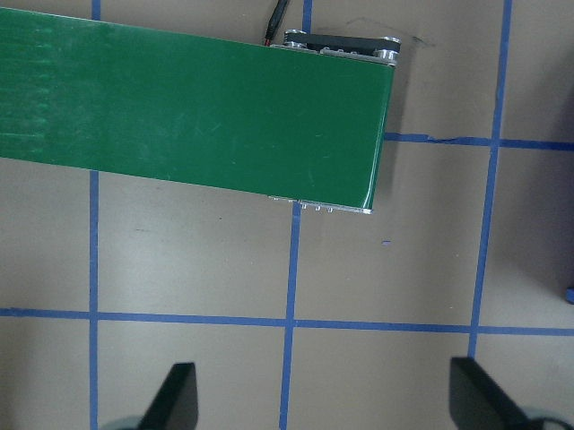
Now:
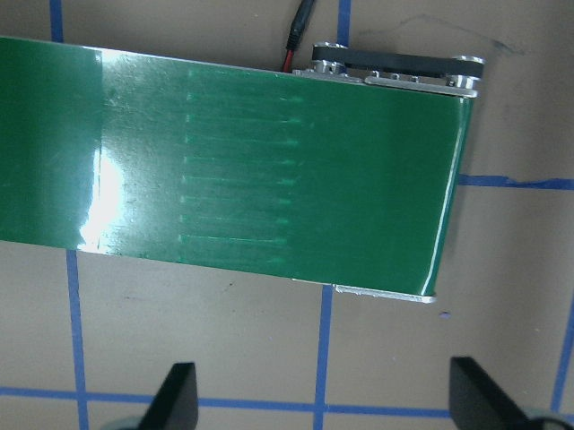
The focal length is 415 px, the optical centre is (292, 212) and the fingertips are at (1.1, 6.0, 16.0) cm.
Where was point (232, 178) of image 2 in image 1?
[217, 118]
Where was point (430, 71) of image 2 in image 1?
[364, 47]
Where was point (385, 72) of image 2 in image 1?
[334, 48]
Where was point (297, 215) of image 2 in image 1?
[266, 146]
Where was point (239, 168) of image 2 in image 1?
[222, 111]
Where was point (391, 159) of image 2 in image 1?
[336, 108]
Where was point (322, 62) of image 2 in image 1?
[290, 43]
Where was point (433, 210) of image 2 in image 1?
[368, 146]
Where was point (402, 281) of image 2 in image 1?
[348, 197]
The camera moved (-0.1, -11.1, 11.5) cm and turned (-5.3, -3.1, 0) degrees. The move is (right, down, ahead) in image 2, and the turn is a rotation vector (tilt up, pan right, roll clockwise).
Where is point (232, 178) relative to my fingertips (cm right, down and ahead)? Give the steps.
In image 1: (217, 118)
Lens distortion: small
Corrected for the turn = (217, 118) rotated by (5.3, 3.1, 0) degrees = (238, 78)
Parallax in y = 78 - 178 = -100 px
Pixels from centre = 78 - 212 = -134 px
Depth = (focal length × move down - pixels from centre × move ahead) / parallax = (415 × (-11.1) - (-134) × 11.5) / (-100) = (-4606.5 - (-1541)) / (-100) = -3065.5 / (-100) = 30.7 cm
Right of the camera = (x - centre x) × depth / focal length = (232 - 292) × 30.7 / 415 = -4.4 cm
Down from the camera = (y - centre y) × depth / focal length = (178 - 212) × 30.7 / 415 = -2.5 cm
Offset = (right, down, depth) - fingertips = (-4.4, -2.5, 30.7) - (1.1, 6.0, 16.0) = (-5.5, -8.5, 14.7) cm
Would closing now pinch that exact spot? no
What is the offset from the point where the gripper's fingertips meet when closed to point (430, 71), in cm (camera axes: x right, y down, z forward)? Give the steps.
In image 1: (364, 47)
Lens distortion: small
Corrected for the turn = (364, 47) rotated by (5.3, 3.1, 0) degrees = (391, -1)
Parallax in y = -1 - 71 = -72 px
Pixels from centre = -1 - 212 = -213 px
Depth = (focal length × move down - pixels from centre × move ahead) / parallax = (415 × (-11.1) - (-213) × 11.5) / (-72) = (-4606.5 - (-2449.5)) / (-72) = -2157 / (-72) = 30.0 cm
Right of the camera = (x - centre x) × depth / focal length = (430 - 292) × 30.0 / 415 = 10.0 cm
Down from the camera = (y - centre y) × depth / focal length = (71 - 212) × 30.0 / 415 = -10.2 cm
Offset = (right, down, depth) - fingertips = (10.0, -10.2, 30.0) - (1.1, 6.0, 16.0) = (8.9, -16.2, 14.0) cm
Would closing now pinch that exact spot? no
